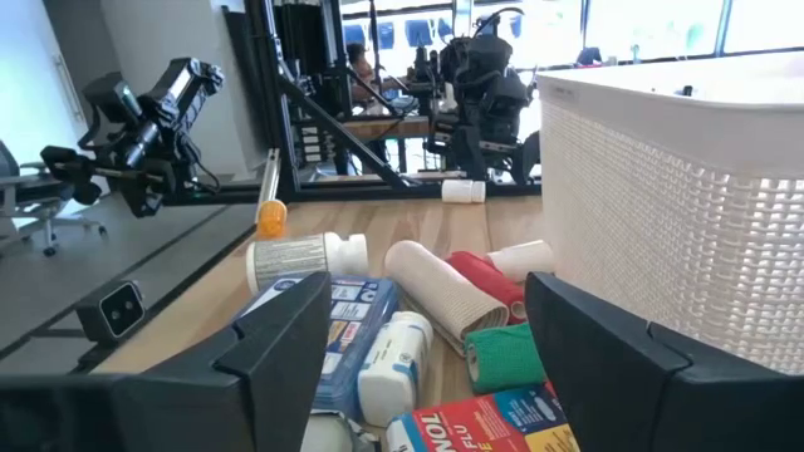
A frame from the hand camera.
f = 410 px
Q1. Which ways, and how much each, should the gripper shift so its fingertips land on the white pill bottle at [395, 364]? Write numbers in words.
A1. One centimetre to the left, thirteen centimetres down, thirteen centimetres forward

